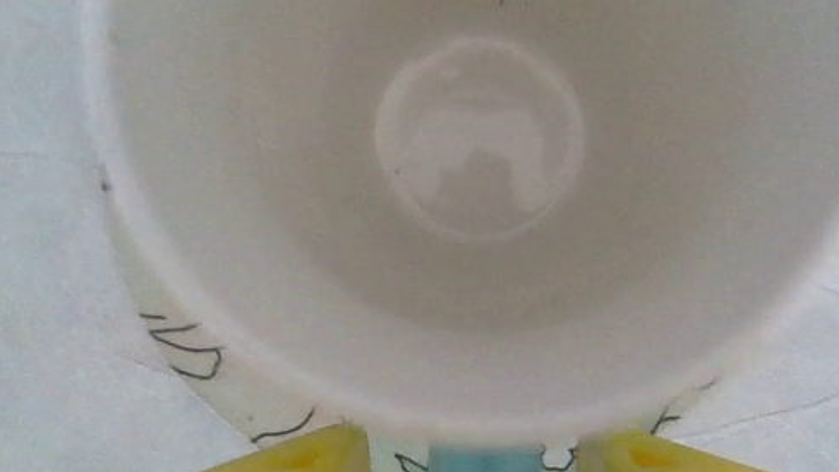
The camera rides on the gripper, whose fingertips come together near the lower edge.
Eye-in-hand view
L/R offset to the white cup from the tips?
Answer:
right: 0.4 centimeters
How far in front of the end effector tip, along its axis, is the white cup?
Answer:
9.9 centimeters
